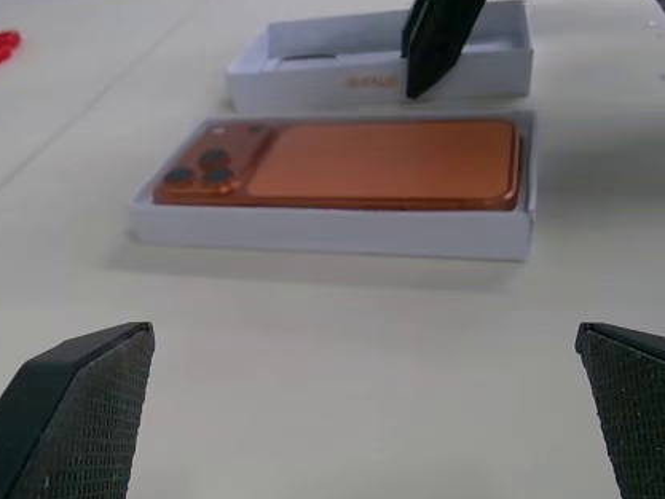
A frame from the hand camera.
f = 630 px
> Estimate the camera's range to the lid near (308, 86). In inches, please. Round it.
15 inches or so.
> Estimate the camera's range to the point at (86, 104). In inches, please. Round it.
17 inches or so.
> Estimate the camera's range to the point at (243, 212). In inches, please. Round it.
10 inches or so.
